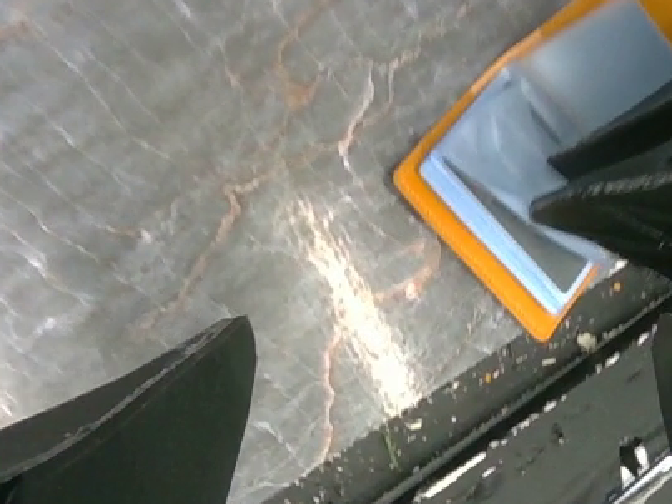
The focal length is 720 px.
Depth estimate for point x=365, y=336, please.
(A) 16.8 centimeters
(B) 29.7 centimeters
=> (B)
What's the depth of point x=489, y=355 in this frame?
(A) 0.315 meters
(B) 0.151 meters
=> (A)
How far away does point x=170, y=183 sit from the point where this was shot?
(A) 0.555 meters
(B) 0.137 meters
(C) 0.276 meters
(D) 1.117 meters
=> (C)
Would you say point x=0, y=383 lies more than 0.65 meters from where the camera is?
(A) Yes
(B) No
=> (B)
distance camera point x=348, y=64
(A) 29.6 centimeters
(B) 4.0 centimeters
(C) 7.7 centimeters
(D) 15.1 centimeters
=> (A)
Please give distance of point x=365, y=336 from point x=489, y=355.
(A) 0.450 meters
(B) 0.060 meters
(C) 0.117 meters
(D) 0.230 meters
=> (B)
